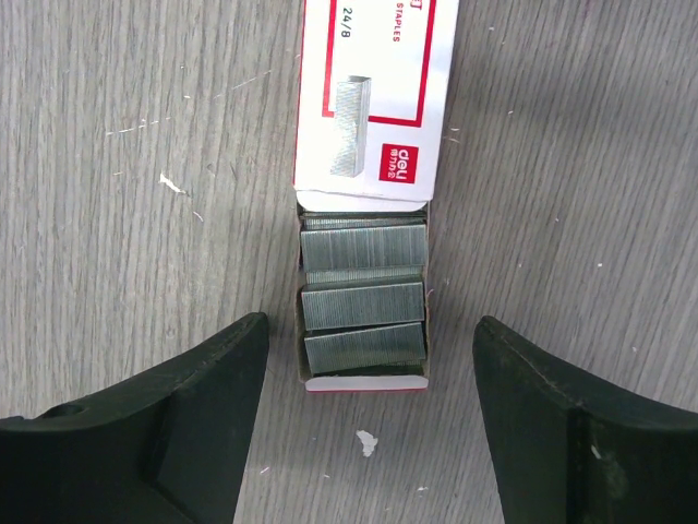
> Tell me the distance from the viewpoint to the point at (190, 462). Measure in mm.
About 90 mm from the camera.
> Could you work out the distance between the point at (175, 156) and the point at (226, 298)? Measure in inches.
I get 1.8 in.
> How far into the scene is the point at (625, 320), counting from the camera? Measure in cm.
Around 14.9 cm.
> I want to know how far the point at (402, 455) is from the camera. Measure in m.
I'd estimate 0.163 m.
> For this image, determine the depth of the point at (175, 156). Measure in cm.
Looks like 14.2 cm.
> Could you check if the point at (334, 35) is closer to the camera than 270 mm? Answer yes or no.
yes
